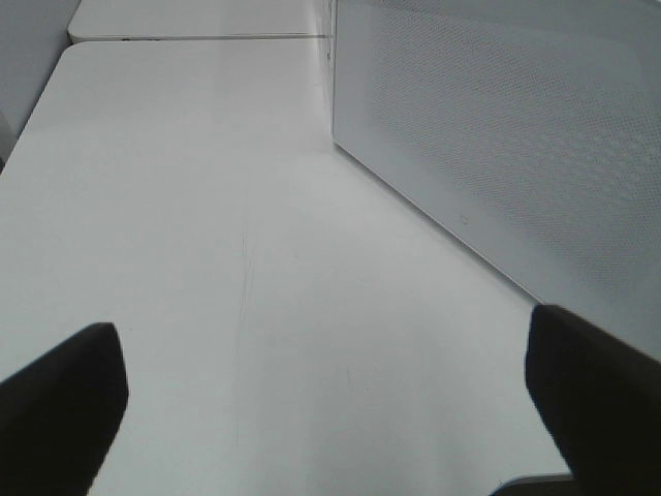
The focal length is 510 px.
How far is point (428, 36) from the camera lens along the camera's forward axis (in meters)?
0.370

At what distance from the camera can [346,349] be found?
38.9 centimetres

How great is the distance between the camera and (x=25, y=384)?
0.089 m

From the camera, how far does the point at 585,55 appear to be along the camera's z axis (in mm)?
287

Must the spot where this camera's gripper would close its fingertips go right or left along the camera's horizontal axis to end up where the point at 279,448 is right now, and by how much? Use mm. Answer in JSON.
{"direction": "left", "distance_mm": 33}

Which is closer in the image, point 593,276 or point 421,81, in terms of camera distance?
point 593,276

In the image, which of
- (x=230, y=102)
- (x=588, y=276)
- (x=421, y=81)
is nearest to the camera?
(x=588, y=276)

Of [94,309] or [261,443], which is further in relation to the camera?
[94,309]

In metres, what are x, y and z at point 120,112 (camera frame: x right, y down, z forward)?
(-0.236, -0.128, 0.582)

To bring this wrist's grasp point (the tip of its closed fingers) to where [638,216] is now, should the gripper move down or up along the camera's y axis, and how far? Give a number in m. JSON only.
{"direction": "up", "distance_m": 0.037}

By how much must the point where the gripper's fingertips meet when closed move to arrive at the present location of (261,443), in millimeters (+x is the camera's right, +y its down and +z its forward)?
(-45, 115, 223)

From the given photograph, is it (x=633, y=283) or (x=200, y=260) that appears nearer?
(x=633, y=283)

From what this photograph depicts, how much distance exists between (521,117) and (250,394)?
26.7 centimetres

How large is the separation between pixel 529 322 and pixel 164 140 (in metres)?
0.402

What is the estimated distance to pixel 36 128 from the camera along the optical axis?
56.4cm

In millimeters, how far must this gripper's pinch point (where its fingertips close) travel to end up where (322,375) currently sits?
267

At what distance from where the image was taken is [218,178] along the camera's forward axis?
1.680 ft

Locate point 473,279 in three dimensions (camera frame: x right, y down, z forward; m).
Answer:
(0.122, 0.045, 0.430)

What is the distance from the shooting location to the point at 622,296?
1.131ft

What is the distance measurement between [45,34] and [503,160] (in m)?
0.570

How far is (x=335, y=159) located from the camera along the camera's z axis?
1.735 feet

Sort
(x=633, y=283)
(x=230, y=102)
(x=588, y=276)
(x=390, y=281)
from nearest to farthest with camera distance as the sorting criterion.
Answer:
(x=633, y=283)
(x=588, y=276)
(x=390, y=281)
(x=230, y=102)

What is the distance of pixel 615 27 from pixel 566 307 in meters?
0.208

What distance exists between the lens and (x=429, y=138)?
1.382 ft

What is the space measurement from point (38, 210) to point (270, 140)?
233mm

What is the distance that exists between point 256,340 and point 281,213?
13.3 centimetres

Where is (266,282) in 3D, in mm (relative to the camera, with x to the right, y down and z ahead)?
(-52, 48, 430)
